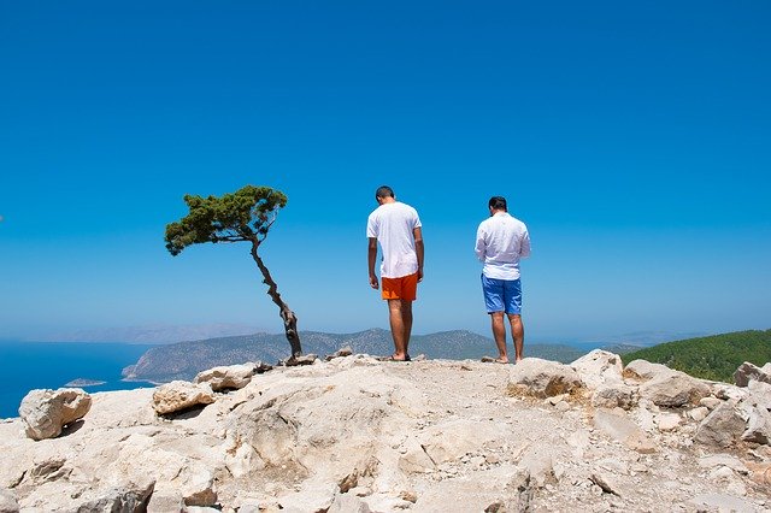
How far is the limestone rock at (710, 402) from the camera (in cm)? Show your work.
Edges: (699, 401), (722, 401)
Real size ≈ 33.5 cm
Apparent size = 722 - 699 = 23 px
Focal length ≈ 570 px
Distance = focal length * real size / apparent size = 570 * 33.5 / 23 = 830.2 cm
